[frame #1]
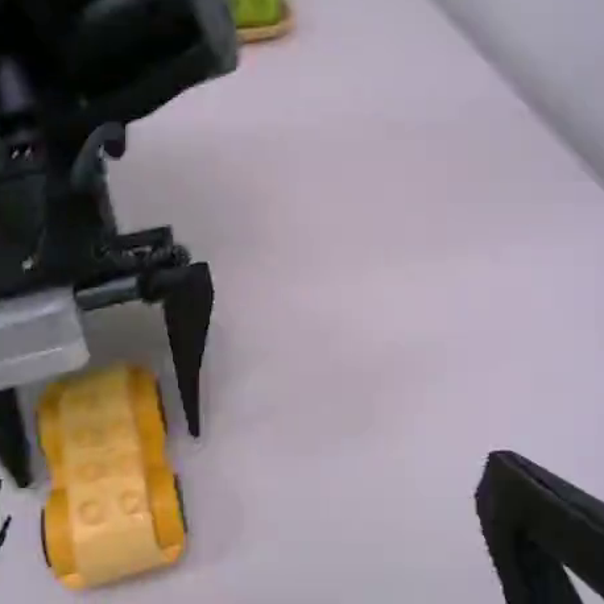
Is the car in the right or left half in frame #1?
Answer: Left.
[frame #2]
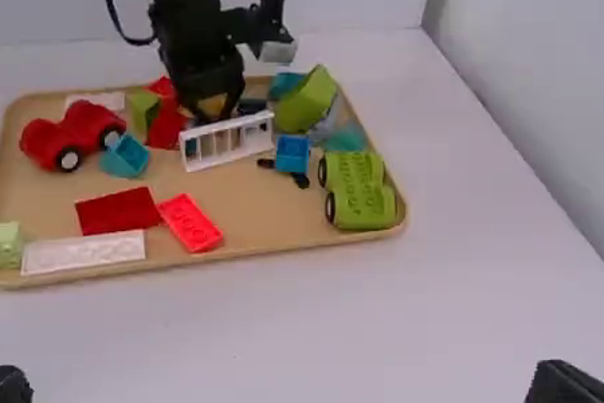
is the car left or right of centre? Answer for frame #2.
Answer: Left.
